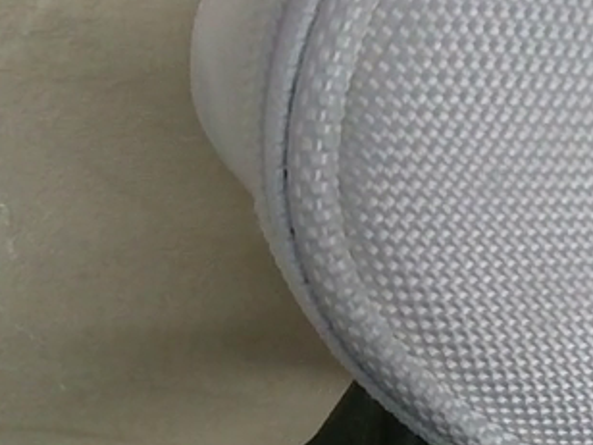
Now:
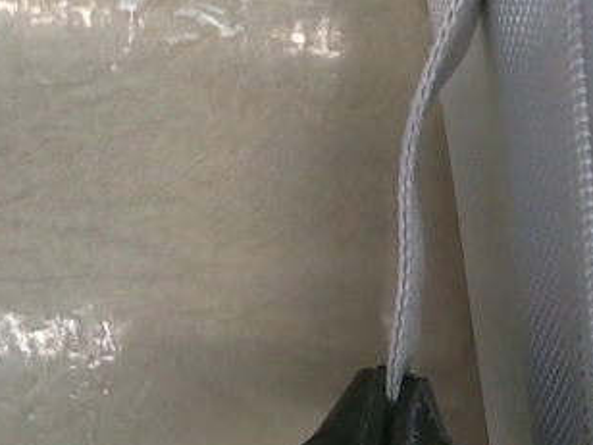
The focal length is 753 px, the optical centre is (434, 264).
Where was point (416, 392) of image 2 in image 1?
on the gripper
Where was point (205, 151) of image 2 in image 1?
out of view
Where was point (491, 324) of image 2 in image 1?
hidden
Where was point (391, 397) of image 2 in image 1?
on the gripper
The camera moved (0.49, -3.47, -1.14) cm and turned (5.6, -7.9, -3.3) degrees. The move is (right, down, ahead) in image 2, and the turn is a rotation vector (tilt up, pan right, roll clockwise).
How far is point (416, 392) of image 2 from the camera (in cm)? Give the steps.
Same point in image 1: it moves with the camera, so can't triangulate
Depth by eye ≈ 12.9 cm
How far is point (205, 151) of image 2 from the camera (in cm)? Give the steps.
Same point in image 1: out of view, so can't triangulate
Depth by eye ≈ 15.9 cm
